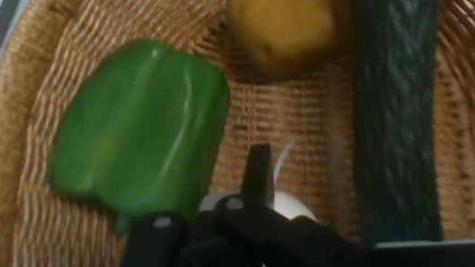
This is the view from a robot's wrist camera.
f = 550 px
The vector from the green pepper at pixel [143, 127] to the yellow-brown round fruit at pixel [286, 13] has a length of 8.2 cm.
Given the yellow-brown round fruit and the cucumber, the farther one from the lens is the yellow-brown round fruit.
From the lens, the green pepper is about 24.1 cm away.
The real width of the green pepper is roughly 7.0 cm.
